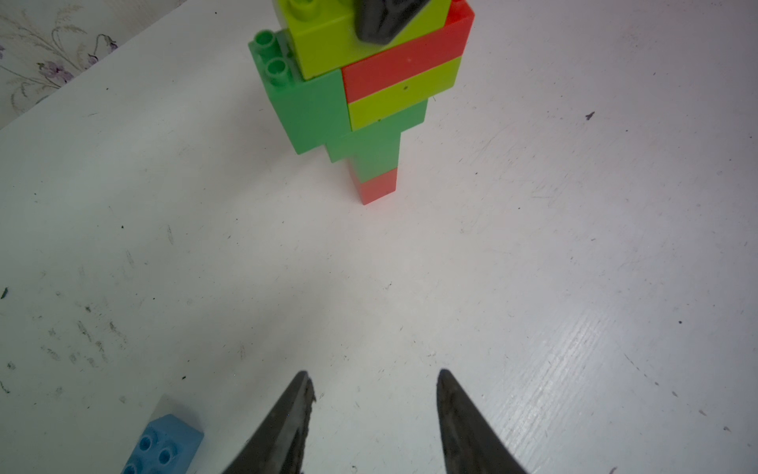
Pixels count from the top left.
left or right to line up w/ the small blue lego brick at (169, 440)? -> left
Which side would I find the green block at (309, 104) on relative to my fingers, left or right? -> left
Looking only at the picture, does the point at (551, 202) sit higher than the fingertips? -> yes
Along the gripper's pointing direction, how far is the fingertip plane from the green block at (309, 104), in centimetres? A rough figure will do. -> 5
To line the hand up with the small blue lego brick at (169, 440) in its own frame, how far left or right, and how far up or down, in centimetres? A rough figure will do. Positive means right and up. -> [-13, -10]
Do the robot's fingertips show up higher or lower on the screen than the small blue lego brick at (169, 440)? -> higher
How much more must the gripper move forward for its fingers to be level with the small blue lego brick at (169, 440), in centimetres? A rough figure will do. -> 4
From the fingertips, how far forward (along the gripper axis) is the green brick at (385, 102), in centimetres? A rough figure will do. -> 7
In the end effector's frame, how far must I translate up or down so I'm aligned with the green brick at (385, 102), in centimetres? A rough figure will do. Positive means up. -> 8
